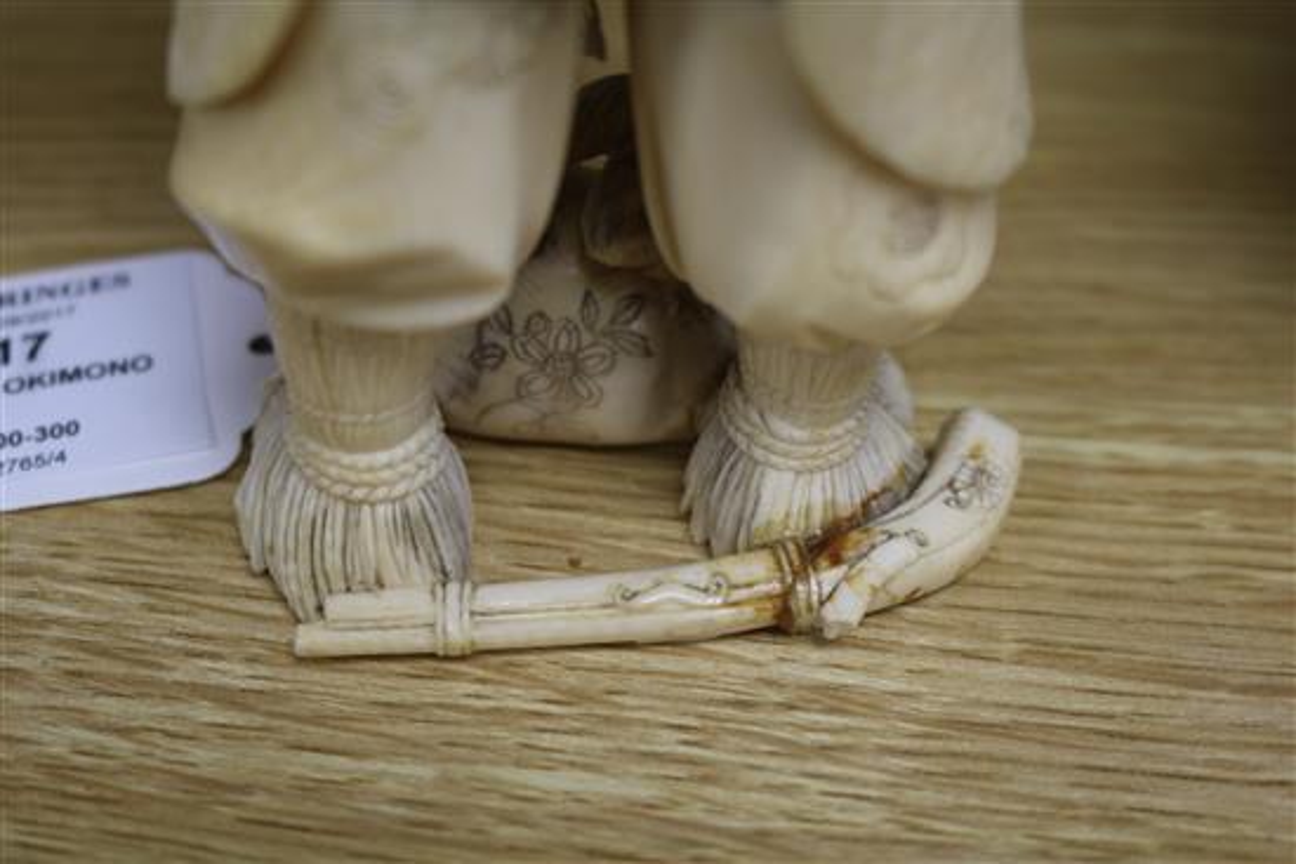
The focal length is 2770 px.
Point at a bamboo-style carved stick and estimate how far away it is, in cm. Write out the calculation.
Location: (712, 587)
Endpoints: (295, 650), (1002, 516)
Span in pixels = sqrt((1002 - 295)^2 + (650 - 516)^2) = 720 px
Real span ≈ 6.2 cm
Depth = focal length * real span / span in pixels = 2770 * 6.2 / 720 = 23.9 cm
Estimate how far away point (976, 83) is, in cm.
21.2
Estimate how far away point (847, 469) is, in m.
0.245
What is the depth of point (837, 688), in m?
0.239
